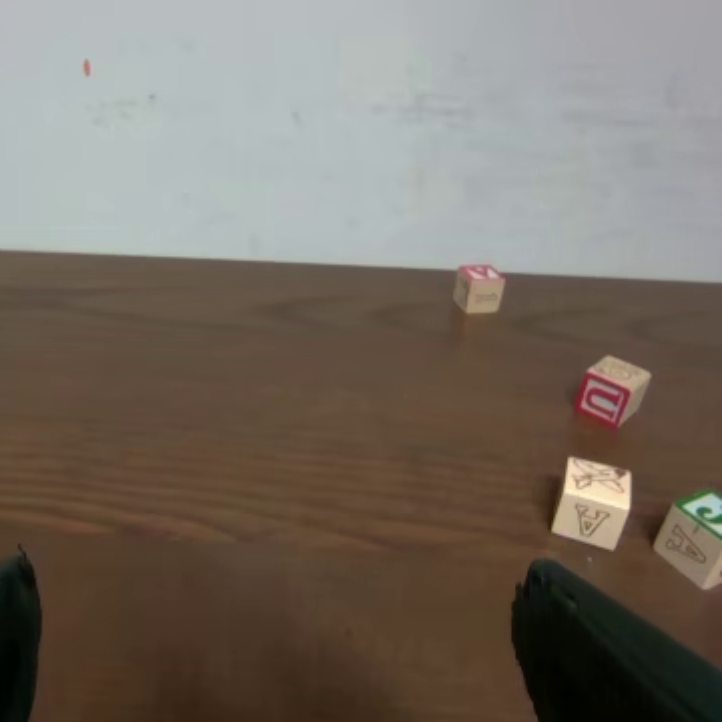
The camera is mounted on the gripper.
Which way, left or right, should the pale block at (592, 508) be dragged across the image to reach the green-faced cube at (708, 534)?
Right
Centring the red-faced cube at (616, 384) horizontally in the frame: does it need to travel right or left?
Left
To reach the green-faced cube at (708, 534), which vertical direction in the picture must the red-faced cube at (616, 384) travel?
Down
